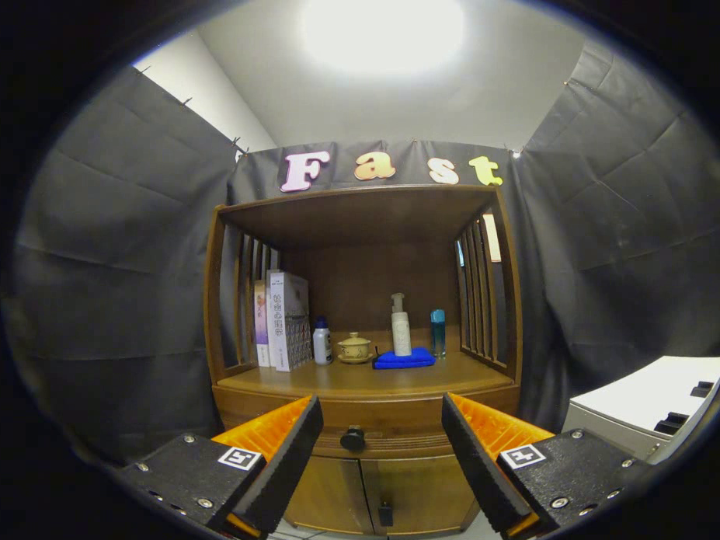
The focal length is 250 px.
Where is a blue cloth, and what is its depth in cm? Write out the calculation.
Position in the image: (420, 360)
Opposite edges: (375, 362), (431, 355)
Size in the image = √((431 − 375)² + (362 − 355)²) = 56 px
True size ≈ 12.6 cm
Distance = focal length × true size ÷ size in the image = 250 × 12.6 ÷ 56 = 56.2 cm
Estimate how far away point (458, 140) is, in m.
1.632
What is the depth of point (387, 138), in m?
1.438
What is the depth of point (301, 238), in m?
0.634
